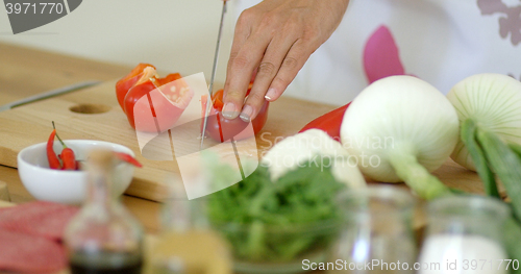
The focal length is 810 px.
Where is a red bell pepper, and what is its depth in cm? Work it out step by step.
Location: (154, 99)
Edges: (122, 107), (192, 91)
Size in pixels = sqrt((192 - 122)^2 + (107 - 91)^2) = 72 px
Actual size: about 7.2 cm
Depth = focal length * actual size / size in pixels = 810 * 7.2 / 72 = 81.0 cm
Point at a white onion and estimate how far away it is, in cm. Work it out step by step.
Location: (401, 131)
Edges: (357, 96), (444, 190)
Size in pixels = sqrt((444 - 357)^2 + (190 - 96)^2) = 128 px
Actual size: about 10.4 cm
Depth = focal length * actual size / size in pixels = 810 * 10.4 / 128 = 65.8 cm
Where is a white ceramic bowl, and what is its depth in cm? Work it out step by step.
Location: (67, 179)
Edges: (19, 174), (133, 168)
Size in pixels = sqrt((133 - 19)^2 + (174 - 168)^2) = 114 px
Actual size: about 8.8 cm
Depth = focal length * actual size / size in pixels = 810 * 8.8 / 114 = 62.5 cm
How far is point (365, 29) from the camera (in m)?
1.06
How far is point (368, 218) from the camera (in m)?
0.51
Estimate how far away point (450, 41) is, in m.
1.00
